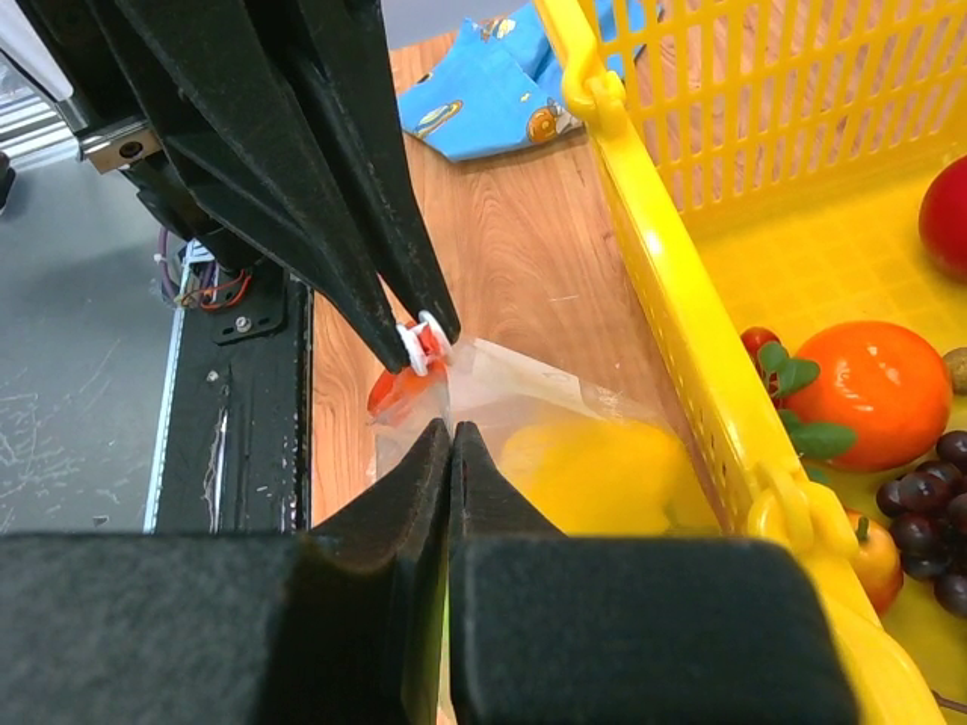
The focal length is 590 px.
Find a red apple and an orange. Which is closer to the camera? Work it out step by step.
Red apple: pixel (945, 200), depth: about 34.9 cm
Orange: pixel (881, 385), depth: about 30.3 cm
Comparison: 30.3 < 34.9
Answer: orange
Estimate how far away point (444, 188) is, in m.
0.544
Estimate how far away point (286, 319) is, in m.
0.514
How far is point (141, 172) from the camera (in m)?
0.417
